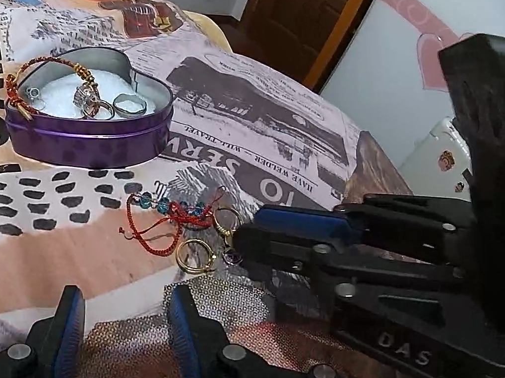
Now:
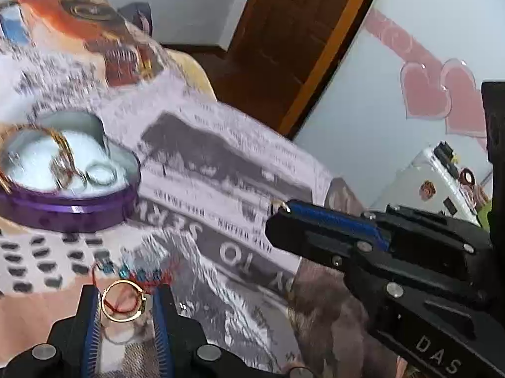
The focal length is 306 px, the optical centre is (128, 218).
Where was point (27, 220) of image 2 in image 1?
[49, 155]
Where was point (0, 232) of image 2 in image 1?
[18, 168]
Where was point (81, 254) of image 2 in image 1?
[110, 188]
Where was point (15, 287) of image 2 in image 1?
[35, 223]
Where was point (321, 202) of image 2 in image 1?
[352, 152]
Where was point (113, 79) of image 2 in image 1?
[132, 31]
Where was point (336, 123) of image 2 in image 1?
[353, 92]
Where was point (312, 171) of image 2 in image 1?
[341, 121]
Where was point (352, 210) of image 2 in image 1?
[382, 163]
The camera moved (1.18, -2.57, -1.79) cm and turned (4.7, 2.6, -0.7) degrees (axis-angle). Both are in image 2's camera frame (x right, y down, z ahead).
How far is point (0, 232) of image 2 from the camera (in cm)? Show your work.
In image 1: (18, 168)
Lens distortion: too large to triangulate
Depth by eye ≈ 18.9 cm
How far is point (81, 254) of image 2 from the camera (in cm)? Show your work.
In image 1: (110, 188)
Lens distortion: small
Corrected for the turn = (110, 188) rotated by (-4.7, -2.6, 0.7) degrees = (96, 213)
Parallax in y = 213 - 254 = -41 px
Pixels from centre = 213 - 218 = -5 px
Depth = (focal length * move down - pixels from centre * move ahead) / parallax = (306 * (-2.57) - (-5) * (-1.79)) / (-41) = (-786.42 - 8.95) / (-41) = -795.37 / (-41) = 19.4 cm
